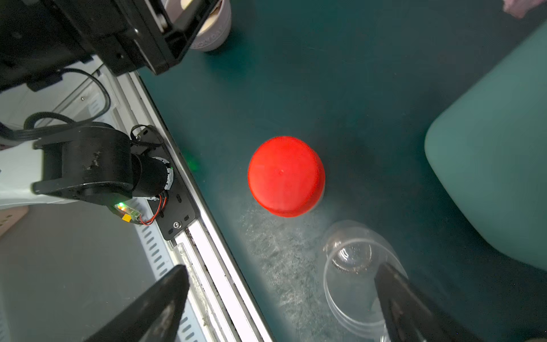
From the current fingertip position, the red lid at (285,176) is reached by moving 0 cm right, 1 cm up and 9 cm forward.
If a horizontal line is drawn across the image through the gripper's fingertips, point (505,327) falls below it.
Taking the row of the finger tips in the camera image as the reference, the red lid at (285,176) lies above it.
